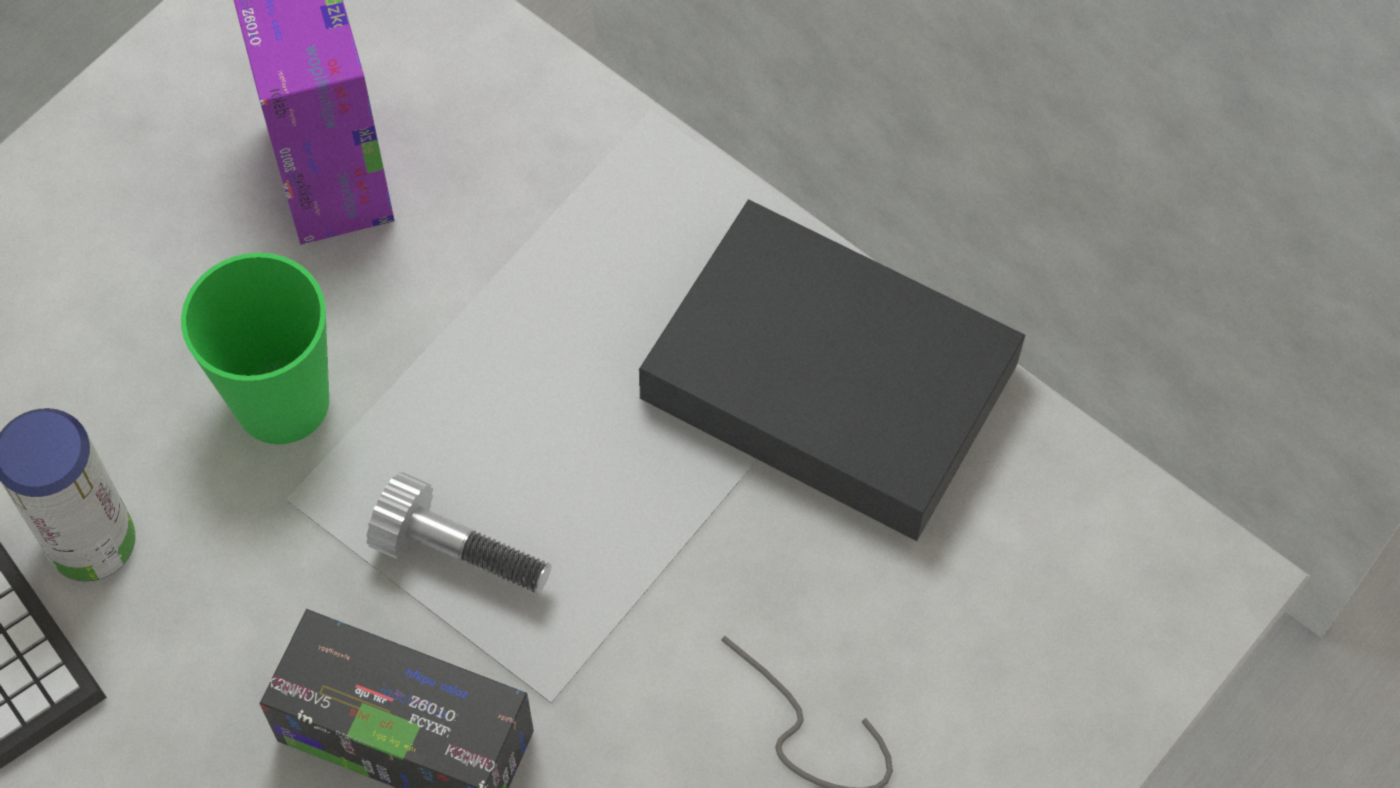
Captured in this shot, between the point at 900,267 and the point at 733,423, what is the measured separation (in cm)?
73.8

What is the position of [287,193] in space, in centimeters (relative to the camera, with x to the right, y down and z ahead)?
(-25.0, -12.2, 149.0)

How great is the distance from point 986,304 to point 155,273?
816 mm

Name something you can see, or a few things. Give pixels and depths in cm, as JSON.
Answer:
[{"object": "bolt", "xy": [416, 522], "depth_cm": 142.8}, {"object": "can", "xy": [65, 494], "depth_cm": 133.9}]

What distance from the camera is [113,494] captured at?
140.0cm

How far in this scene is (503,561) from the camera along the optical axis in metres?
1.42

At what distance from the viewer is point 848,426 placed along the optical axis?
1.45 metres

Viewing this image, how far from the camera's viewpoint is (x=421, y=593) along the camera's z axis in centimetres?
144.5

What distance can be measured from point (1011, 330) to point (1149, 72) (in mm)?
307

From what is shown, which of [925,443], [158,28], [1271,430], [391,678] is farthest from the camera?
[1271,430]

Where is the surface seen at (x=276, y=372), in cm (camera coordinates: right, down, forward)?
(-23.9, -1.2, 138.3)

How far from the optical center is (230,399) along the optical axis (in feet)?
4.67

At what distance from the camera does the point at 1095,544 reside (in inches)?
57.63

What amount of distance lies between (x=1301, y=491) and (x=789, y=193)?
0.54 metres

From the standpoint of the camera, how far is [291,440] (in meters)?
1.49

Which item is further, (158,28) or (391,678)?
(158,28)

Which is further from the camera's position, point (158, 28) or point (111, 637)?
point (158, 28)

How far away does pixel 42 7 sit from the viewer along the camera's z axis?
7.896 feet
